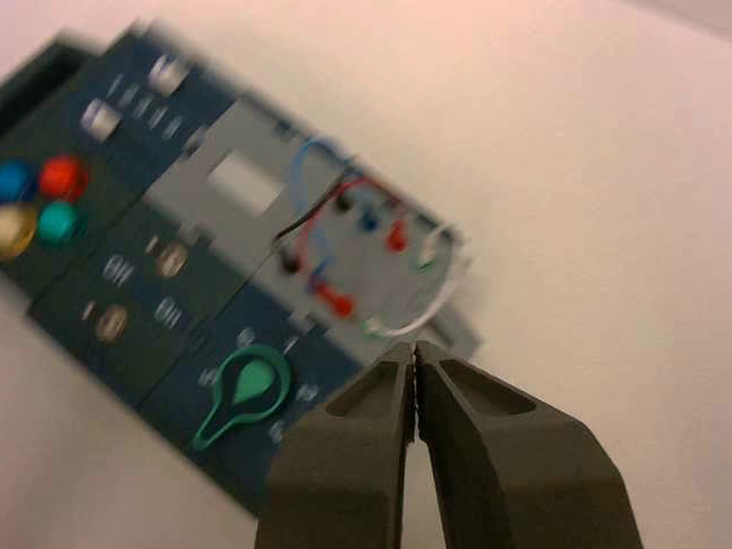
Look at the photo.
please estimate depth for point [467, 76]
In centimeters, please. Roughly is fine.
about 47cm

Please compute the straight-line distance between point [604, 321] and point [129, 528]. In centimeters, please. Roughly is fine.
about 41cm

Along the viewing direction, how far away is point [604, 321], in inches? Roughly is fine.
about 16in

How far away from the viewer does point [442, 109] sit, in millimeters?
about 461mm

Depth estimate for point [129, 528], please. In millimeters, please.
about 358mm

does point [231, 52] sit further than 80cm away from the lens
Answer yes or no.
no

